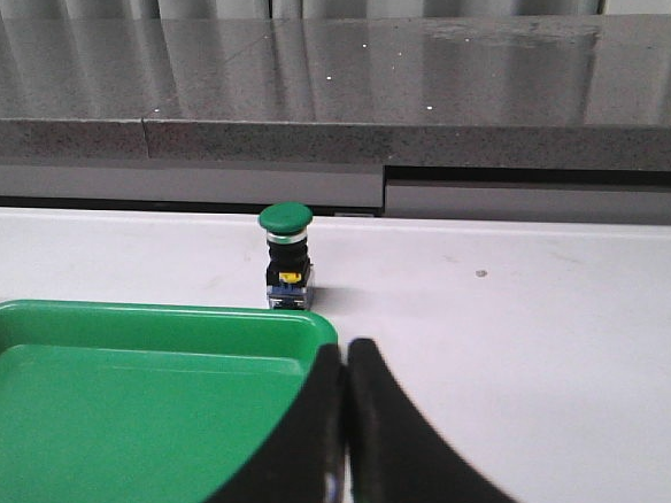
how far away is the green button @ (285, 255) from the camera in this shot
In centimetres, please. ~39.8cm
Give the depth of the surface at (591, 325) relative to the camera. In centimetres, please. ~40.2cm
Please compare the surface at (162, 485) and the surface at (301, 362) and say which is nearer to the camera. the surface at (162, 485)
Depth of the surface at (624, 20) from the viewer? In centimetres, please. ~88.3cm
Depth to the surface at (99, 161), please. In centimetres, please. ~56.2cm
camera to the surface at (502, 391) distance pls
In centimetres, please. ~35.2cm
